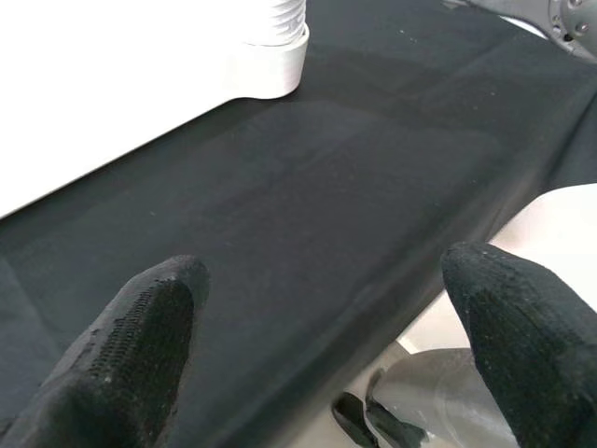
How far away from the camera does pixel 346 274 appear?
254 mm

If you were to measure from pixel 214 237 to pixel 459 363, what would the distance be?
0.296 meters

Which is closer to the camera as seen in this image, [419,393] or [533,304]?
[533,304]

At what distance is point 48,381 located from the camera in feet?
0.201

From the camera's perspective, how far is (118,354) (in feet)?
0.201

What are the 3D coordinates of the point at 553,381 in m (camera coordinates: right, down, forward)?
(0.042, 0.026, 0.063)

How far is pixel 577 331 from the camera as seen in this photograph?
63mm

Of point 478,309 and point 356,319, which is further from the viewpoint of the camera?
point 356,319

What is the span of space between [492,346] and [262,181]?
8.90 inches

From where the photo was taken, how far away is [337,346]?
9.07 inches

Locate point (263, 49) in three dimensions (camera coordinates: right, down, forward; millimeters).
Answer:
(-31, -140, 301)

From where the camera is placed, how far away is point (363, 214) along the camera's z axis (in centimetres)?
28.2

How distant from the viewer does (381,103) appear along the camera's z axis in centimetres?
35.9

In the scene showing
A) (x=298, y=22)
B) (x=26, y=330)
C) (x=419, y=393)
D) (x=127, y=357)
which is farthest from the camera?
(x=419, y=393)

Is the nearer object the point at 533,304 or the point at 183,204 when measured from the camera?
the point at 533,304

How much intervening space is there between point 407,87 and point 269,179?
0.616 feet

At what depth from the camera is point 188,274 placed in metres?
0.089

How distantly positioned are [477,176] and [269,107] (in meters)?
0.189

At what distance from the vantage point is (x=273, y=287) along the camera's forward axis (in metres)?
0.243

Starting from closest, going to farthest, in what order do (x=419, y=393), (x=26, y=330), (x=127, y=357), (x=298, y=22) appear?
1. (x=127, y=357)
2. (x=26, y=330)
3. (x=298, y=22)
4. (x=419, y=393)

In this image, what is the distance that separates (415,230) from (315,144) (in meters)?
0.107

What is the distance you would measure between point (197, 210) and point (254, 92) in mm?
130

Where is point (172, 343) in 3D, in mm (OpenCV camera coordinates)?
(-27, 24, 77)
